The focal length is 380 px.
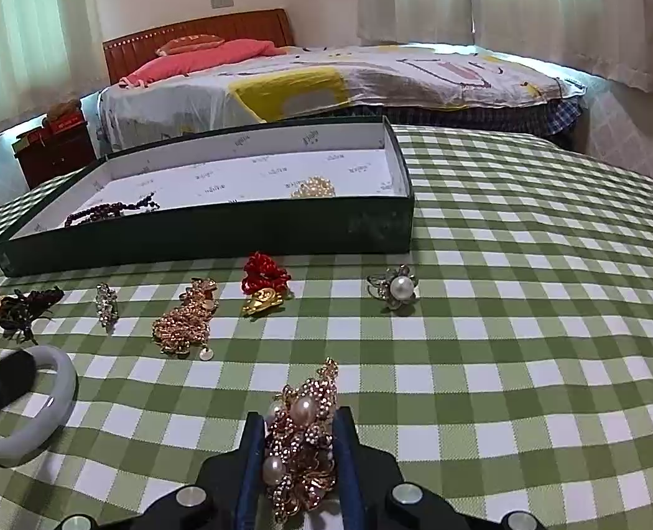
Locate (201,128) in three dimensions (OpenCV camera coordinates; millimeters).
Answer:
(-233, -273, 678)

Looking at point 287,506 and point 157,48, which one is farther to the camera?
point 157,48

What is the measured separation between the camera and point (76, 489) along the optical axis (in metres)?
0.100

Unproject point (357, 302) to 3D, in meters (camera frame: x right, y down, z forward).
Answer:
(0.015, 0.018, 0.181)

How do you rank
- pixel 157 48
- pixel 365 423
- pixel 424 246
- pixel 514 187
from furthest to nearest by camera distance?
pixel 157 48 > pixel 514 187 > pixel 424 246 > pixel 365 423

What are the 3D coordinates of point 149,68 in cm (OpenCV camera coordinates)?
(-97.8, -119.7, 184.2)

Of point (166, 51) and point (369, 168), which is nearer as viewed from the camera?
point (369, 168)

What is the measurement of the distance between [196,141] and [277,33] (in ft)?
8.990

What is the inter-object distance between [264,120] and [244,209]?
0.438 metres

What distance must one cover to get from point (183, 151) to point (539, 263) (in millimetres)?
366

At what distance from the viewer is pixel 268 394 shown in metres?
0.139

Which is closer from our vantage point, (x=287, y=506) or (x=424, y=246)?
(x=287, y=506)

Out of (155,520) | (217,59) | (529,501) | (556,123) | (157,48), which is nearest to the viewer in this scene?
(155,520)

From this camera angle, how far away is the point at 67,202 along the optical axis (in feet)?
1.091

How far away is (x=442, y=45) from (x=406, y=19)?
249 mm

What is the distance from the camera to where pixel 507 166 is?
347 millimetres

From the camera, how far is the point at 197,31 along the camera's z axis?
2205mm

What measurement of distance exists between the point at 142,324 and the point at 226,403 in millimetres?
75

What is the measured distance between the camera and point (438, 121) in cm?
82.4

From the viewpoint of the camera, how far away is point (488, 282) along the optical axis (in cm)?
18.9

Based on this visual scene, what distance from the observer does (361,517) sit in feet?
0.206

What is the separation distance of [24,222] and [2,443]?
24.7 cm

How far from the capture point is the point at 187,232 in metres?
0.217
